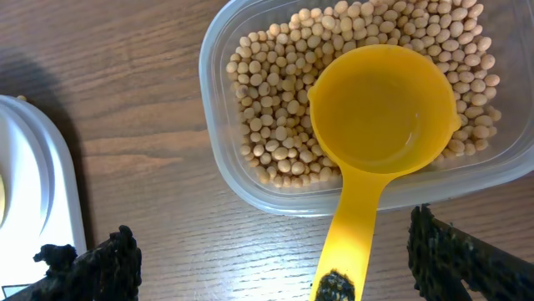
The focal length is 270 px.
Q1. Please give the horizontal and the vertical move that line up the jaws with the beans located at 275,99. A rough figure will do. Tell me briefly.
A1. 1 cm right and 3 cm up.

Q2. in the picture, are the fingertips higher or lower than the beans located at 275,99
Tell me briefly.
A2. In the picture, the fingertips appear lower than the beans located at 275,99.

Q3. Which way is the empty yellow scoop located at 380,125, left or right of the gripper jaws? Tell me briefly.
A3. Right for the empty yellow scoop located at 380,125.

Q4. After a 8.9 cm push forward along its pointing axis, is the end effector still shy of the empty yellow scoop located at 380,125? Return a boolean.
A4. false

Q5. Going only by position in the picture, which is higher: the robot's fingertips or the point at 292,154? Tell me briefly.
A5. In the picture, the point at 292,154 appears higher than the robot's fingertips.

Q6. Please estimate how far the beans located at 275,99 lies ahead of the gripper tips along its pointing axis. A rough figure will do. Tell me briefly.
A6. It's 8 cm.

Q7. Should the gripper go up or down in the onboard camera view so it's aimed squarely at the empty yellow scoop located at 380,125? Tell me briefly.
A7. Needs to go up.

